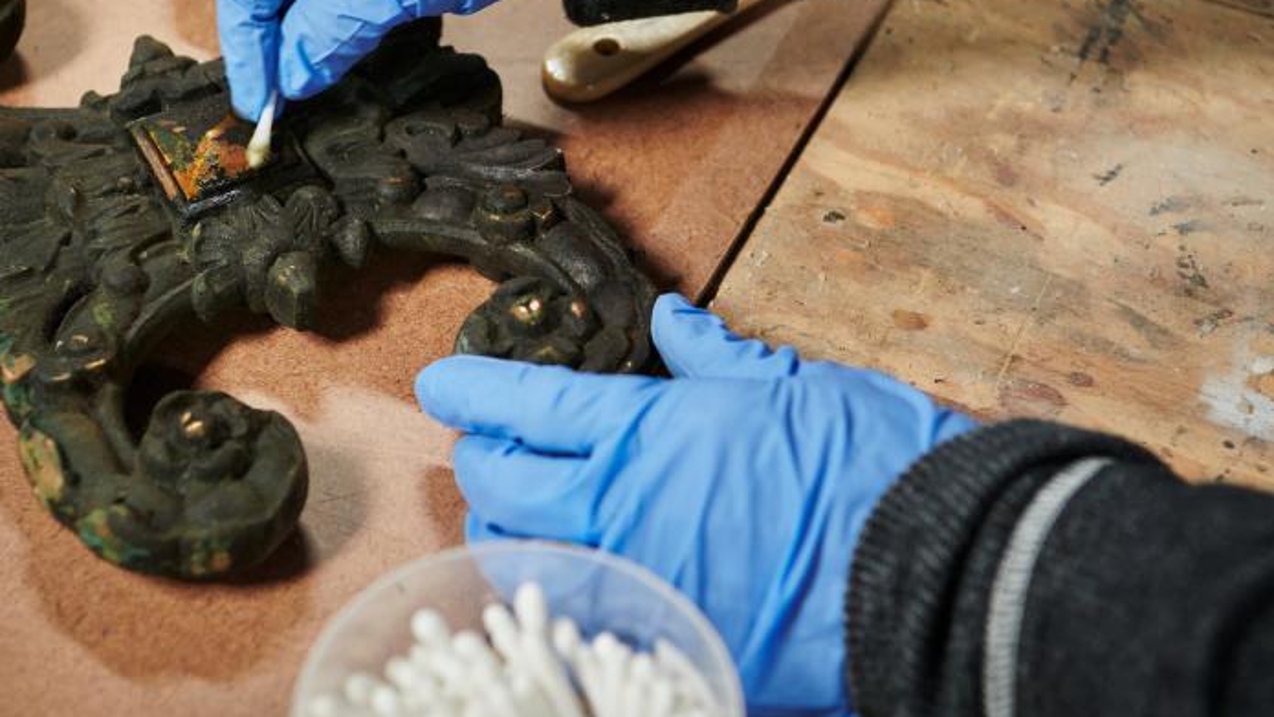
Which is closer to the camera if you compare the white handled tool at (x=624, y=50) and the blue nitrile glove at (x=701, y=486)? the blue nitrile glove
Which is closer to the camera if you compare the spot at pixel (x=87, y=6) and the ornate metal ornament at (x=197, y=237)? the ornate metal ornament at (x=197, y=237)
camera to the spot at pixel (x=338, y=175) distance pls Its depth is about 92.9 cm.
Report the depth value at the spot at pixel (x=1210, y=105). 100.7 cm from the camera.
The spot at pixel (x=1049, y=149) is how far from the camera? 99.1 cm or so.
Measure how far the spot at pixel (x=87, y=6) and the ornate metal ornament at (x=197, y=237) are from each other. Somewhere around 19.5 cm.
